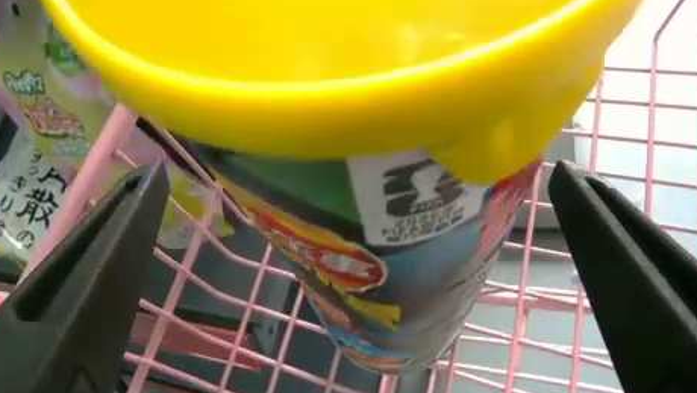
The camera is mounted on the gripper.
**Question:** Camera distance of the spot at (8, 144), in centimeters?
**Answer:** Around 51.2 cm

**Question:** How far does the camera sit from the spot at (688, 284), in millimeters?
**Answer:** Around 87 mm

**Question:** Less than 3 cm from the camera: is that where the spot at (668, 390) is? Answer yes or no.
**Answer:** No

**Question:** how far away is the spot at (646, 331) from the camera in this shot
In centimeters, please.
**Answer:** Around 8.6 cm

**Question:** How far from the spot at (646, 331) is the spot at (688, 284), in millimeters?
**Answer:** Around 11 mm

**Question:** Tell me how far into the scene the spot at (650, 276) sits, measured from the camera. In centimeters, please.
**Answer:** Around 8.5 cm

